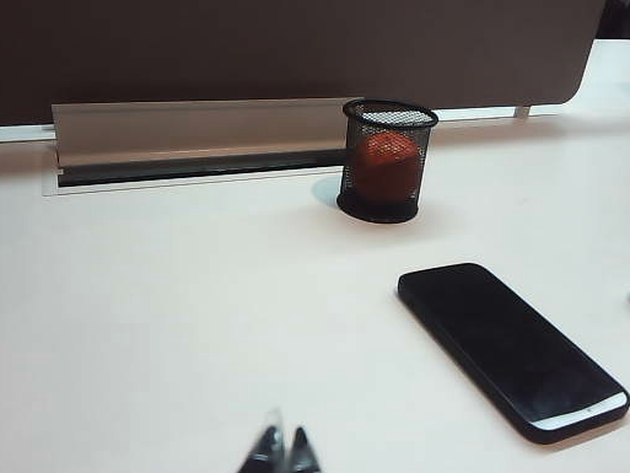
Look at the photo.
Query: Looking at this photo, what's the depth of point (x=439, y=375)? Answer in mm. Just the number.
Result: 349
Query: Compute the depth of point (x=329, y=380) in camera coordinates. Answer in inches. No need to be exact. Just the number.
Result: 13
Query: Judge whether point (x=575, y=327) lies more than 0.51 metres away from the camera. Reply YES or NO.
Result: NO
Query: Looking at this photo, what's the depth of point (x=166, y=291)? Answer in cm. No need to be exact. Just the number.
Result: 41
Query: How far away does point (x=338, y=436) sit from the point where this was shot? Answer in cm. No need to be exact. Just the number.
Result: 30
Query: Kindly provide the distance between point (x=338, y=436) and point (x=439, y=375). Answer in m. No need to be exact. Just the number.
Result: 0.08
